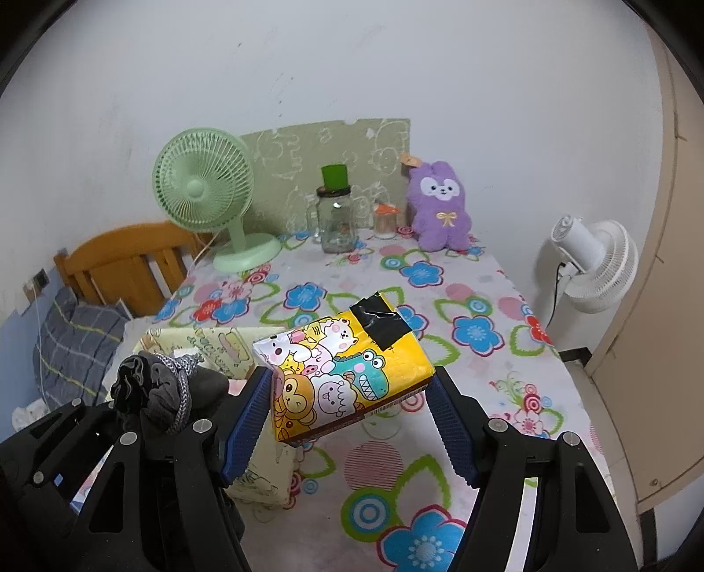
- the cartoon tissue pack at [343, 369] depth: 0.11 m
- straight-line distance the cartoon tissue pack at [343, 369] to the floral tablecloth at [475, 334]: 0.31 m
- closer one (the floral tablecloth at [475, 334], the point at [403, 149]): the floral tablecloth at [475, 334]
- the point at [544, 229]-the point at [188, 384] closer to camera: the point at [188, 384]
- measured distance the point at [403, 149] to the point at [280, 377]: 0.62 m
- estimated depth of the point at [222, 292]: 0.50 m
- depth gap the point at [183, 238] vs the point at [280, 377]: 0.55 m
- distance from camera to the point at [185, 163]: 0.37 m
